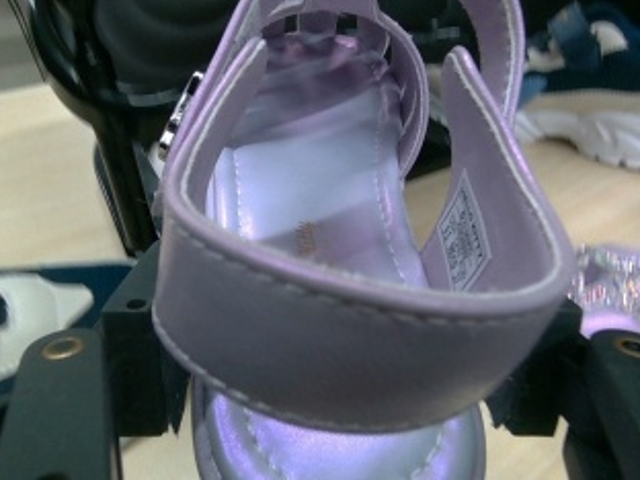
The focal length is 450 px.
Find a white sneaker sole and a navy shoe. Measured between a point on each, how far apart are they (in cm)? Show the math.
White sneaker sole: pixel (636, 142), depth ≈ 32.4 cm
Navy shoe: pixel (618, 76), depth ≈ 30.8 cm
Difference across the image ≈ 5.0 cm
Depth difference = 32.4 − 30.8 = 1.6 cm
Straight-line distance = √(difference across the image² + depth difference²) = √(5.0² + 1.6²) = 5.2 cm
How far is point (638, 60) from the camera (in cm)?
30.0
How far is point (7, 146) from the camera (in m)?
0.37
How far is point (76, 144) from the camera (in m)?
0.37
